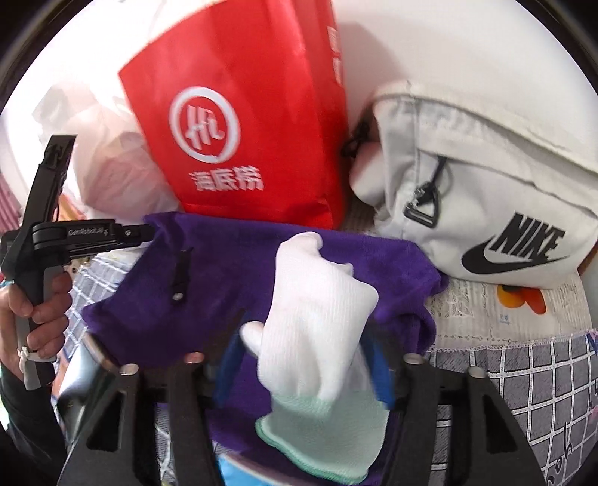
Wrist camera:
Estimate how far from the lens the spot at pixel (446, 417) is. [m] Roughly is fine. approx. 0.12 m
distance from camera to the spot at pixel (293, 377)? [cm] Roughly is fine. approx. 8 cm
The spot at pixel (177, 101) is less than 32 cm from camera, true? yep
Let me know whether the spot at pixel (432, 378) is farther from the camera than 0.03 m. yep
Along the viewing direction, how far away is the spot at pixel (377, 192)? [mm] approx. 212 mm
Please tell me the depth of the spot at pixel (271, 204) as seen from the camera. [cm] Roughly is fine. approx. 24 cm
